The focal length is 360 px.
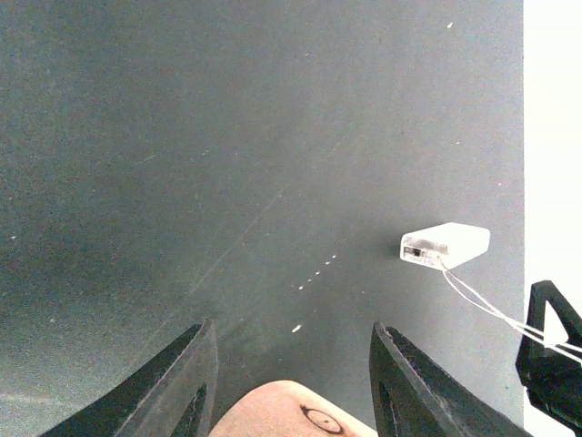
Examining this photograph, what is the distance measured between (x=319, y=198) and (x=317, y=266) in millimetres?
35

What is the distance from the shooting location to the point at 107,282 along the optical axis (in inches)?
4.32

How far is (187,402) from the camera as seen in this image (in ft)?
0.24

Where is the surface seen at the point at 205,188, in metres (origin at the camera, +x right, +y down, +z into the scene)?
(-0.032, -0.012, 0.130)

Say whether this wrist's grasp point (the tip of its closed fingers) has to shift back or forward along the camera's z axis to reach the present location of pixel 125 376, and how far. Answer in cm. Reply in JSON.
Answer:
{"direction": "forward", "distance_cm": 2.2}

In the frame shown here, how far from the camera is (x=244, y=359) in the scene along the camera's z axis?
0.15m

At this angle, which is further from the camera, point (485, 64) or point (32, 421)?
point (485, 64)

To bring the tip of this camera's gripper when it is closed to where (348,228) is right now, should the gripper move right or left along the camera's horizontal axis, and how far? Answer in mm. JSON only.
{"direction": "right", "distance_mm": 30}

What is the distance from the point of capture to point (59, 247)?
9.9cm

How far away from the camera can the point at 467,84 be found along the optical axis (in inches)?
11.31

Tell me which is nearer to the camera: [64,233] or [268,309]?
[64,233]

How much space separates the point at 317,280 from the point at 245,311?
0.151 ft

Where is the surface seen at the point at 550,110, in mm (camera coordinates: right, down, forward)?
(312, -133, 425)

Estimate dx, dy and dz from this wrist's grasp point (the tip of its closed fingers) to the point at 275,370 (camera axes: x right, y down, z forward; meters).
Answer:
(-0.009, 0.038, 0.073)

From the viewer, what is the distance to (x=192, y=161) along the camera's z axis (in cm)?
12.5

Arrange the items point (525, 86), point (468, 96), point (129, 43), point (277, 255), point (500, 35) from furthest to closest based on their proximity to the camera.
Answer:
1. point (525, 86)
2. point (500, 35)
3. point (468, 96)
4. point (277, 255)
5. point (129, 43)

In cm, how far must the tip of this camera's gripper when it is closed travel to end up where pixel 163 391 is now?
4.2

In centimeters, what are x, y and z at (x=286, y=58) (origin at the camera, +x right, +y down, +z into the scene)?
(-0.2, -6.8, 14.9)

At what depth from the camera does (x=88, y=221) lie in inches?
4.10

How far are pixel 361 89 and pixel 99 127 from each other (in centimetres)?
13.3

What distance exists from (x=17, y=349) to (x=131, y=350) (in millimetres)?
32

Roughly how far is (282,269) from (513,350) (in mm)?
538

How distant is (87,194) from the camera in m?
0.10

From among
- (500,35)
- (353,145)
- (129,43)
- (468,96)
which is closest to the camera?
(129,43)

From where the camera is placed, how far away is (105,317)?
0.11 meters

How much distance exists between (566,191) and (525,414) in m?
0.55

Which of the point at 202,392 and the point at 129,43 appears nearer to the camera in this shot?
the point at 202,392
